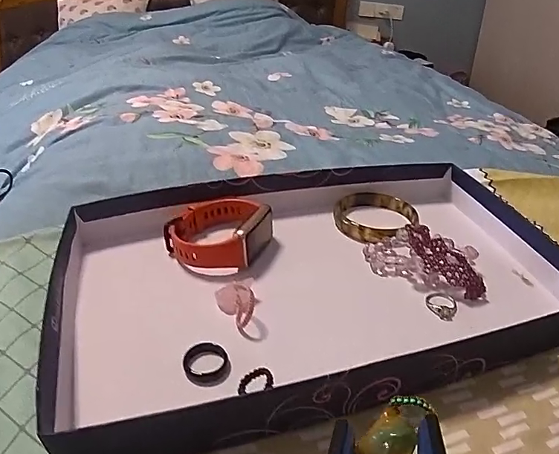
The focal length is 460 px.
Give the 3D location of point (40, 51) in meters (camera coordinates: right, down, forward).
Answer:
(-0.988, -0.734, 1.570)

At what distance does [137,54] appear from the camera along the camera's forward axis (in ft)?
4.102

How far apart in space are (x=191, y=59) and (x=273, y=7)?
2.431ft

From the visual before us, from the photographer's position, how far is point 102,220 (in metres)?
0.302

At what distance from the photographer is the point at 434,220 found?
339 millimetres

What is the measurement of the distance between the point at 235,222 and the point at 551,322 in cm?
21.7

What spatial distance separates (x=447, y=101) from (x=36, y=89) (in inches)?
40.15

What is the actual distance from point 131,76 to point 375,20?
1.792 m

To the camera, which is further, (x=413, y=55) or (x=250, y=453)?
(x=413, y=55)

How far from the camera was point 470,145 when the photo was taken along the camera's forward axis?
29.71 inches

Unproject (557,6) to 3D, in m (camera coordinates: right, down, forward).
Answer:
(1.264, -1.180, 1.779)

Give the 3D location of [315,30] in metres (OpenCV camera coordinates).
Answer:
(0.113, -0.850, 1.842)

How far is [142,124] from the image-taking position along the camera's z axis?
25.34 inches

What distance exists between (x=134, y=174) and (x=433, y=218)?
0.352 metres

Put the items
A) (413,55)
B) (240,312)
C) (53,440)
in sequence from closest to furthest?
1. (53,440)
2. (240,312)
3. (413,55)

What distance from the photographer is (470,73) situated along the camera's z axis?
2.556 metres

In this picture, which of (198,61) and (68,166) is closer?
(68,166)

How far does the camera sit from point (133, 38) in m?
1.639

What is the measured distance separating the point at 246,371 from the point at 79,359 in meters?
0.090

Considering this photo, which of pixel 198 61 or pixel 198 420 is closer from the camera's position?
pixel 198 420

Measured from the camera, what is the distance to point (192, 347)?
0.223 m

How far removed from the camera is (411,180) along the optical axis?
35.9cm

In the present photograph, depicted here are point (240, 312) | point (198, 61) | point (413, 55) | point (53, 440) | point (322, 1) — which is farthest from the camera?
point (413, 55)
